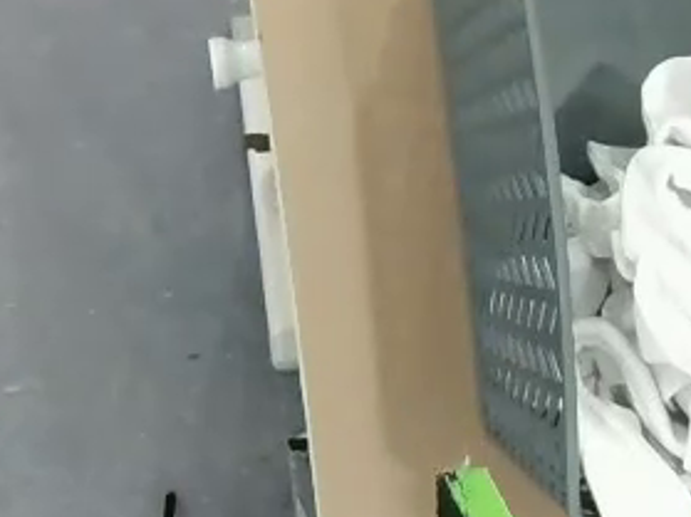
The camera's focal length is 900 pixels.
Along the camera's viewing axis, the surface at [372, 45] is 43.1 centimeters out.
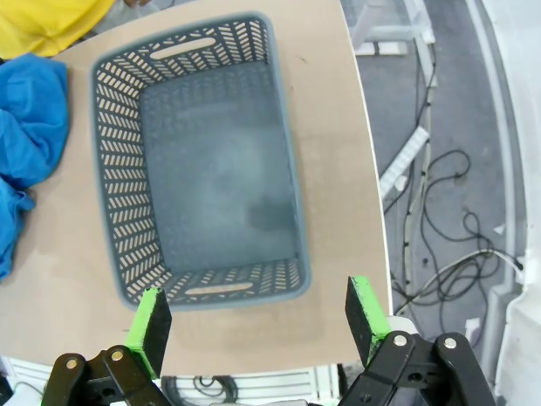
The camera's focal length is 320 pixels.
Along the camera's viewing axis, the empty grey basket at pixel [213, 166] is 43.3 centimeters out.
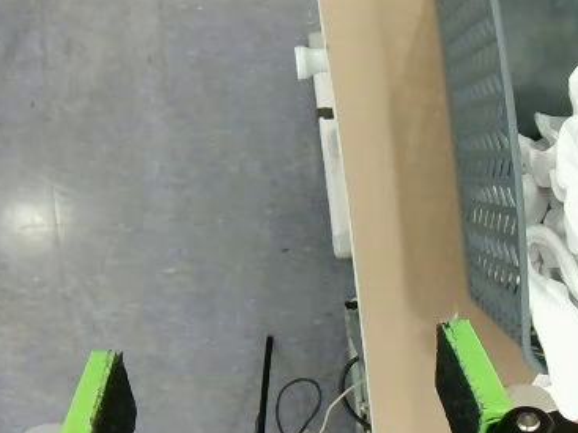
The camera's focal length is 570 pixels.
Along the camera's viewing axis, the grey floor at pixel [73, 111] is 127.5 centimeters out.
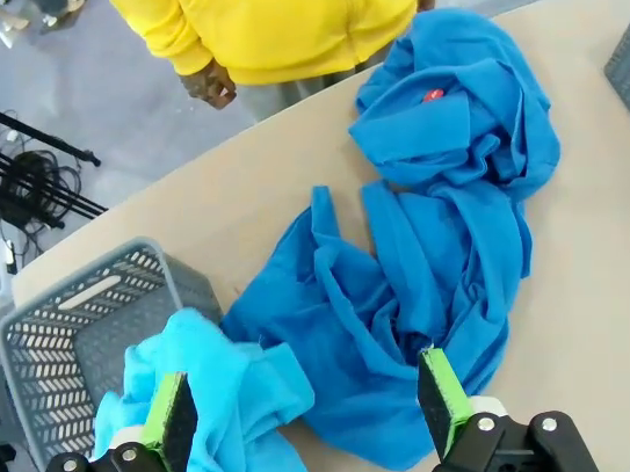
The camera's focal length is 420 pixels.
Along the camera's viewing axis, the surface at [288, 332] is 38.6 centimeters out.
